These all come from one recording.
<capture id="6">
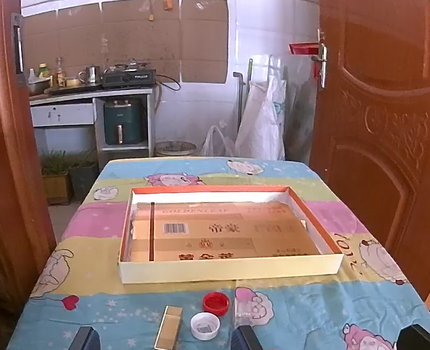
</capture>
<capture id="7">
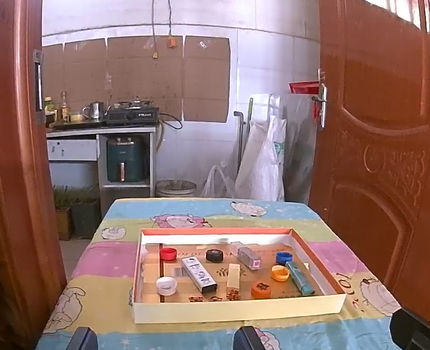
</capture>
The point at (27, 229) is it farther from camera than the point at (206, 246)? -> No.
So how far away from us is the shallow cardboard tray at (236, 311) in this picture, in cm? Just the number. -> 37.2
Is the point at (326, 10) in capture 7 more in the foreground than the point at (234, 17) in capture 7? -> Yes.
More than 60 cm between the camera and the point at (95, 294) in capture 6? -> No.
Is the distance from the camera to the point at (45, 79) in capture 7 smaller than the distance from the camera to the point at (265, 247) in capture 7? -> No.
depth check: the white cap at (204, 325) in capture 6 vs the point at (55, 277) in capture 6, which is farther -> point at (55, 277) in capture 6
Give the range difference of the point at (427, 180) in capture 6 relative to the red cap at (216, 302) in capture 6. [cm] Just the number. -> 32.0
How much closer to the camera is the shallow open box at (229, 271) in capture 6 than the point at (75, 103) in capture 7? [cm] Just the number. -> 180.2
